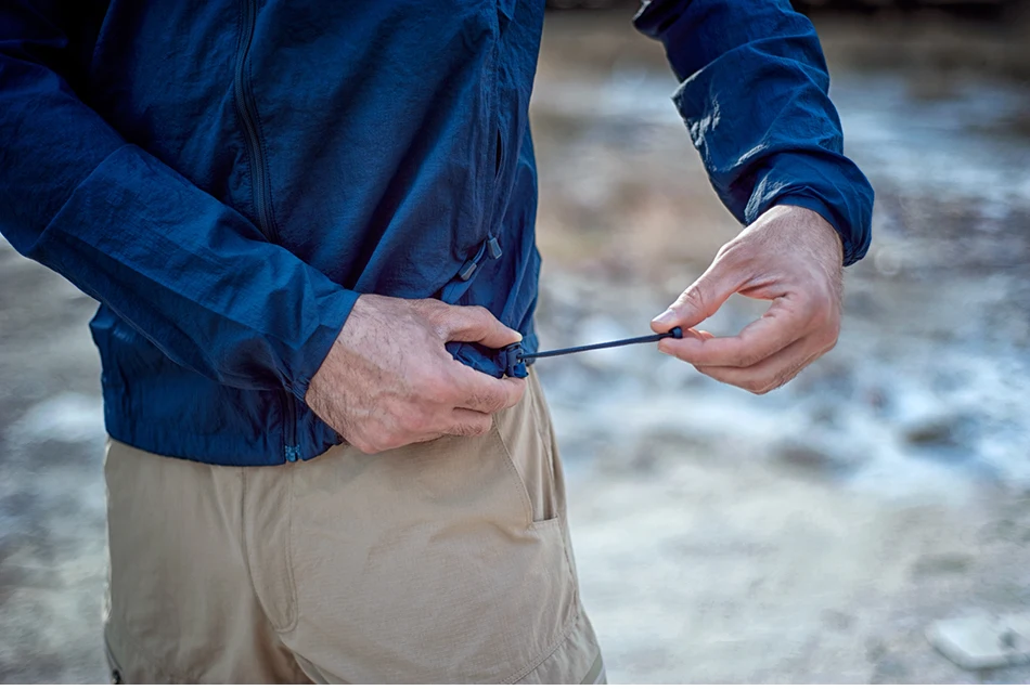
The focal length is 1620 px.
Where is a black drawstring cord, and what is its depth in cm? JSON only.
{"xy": [522, 359], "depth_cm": 111.0}
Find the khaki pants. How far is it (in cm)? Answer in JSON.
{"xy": [351, 565], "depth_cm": 109.2}
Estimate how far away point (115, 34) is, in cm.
104.4
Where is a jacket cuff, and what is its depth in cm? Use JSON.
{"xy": [820, 197], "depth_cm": 113.4}
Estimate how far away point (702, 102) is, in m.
1.234
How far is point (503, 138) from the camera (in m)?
1.074
